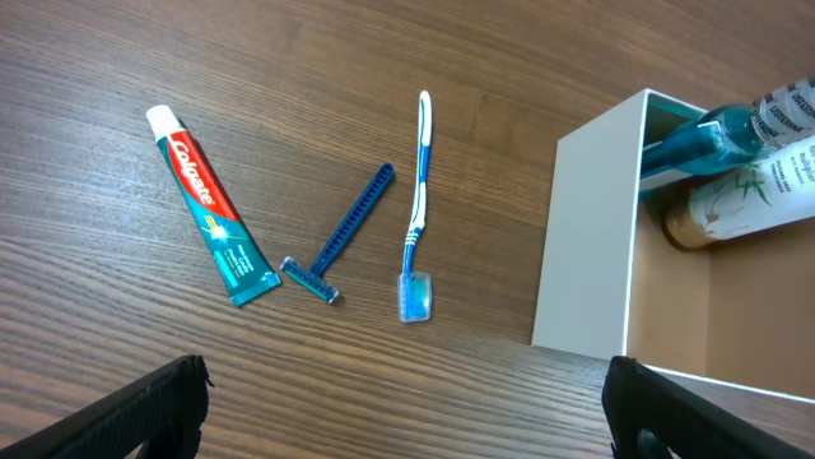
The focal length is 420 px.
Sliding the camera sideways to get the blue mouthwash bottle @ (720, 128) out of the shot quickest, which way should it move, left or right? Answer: Left
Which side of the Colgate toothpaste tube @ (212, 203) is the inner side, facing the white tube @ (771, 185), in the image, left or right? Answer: Right
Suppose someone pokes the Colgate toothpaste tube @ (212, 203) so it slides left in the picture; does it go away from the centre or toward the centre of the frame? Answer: Away from the centre
